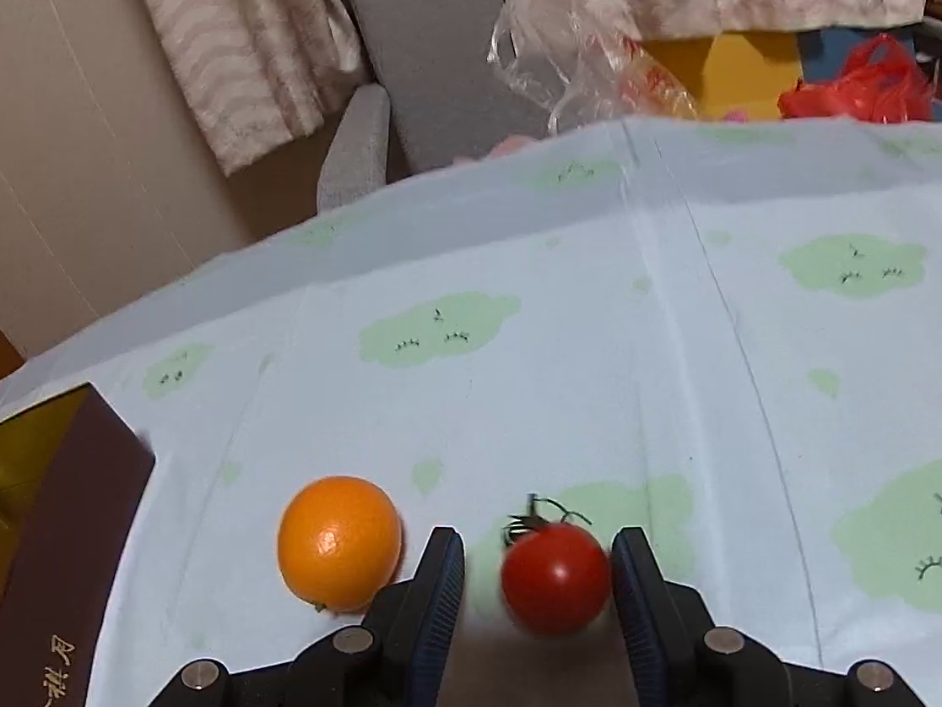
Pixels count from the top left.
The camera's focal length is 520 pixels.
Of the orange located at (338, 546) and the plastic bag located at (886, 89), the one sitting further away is the plastic bag.
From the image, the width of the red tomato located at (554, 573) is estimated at twenty-five millimetres.
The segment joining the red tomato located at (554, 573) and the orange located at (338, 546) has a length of fifty-eight millimetres.
